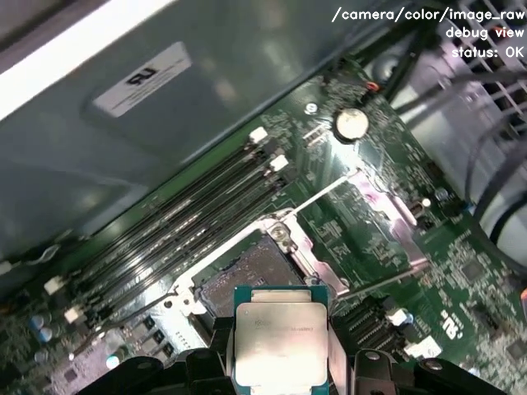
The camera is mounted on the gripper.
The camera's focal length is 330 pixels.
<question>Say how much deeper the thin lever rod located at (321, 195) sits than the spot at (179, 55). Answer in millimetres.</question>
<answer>about 111 mm</answer>
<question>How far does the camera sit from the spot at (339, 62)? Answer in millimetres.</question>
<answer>about 201 mm</answer>
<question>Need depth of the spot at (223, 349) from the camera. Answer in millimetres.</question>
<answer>about 120 mm</answer>
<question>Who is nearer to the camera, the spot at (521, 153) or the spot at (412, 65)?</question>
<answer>the spot at (521, 153)</answer>
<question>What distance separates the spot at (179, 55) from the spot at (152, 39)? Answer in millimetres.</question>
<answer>about 16 mm</answer>
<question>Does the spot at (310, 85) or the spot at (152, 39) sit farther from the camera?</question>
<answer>the spot at (310, 85)</answer>
